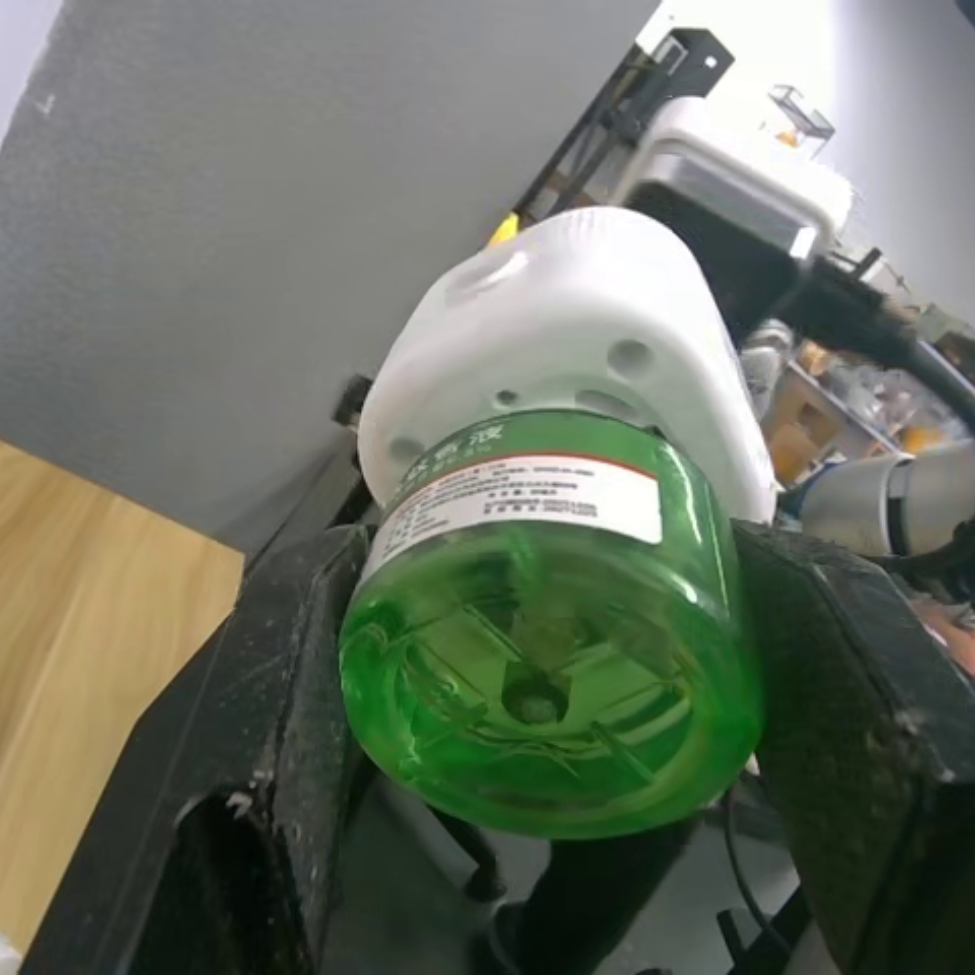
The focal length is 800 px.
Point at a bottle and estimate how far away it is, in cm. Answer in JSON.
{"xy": [543, 644], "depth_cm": 8.0}
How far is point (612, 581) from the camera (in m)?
0.074
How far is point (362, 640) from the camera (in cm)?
8.1
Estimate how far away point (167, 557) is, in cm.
54.6
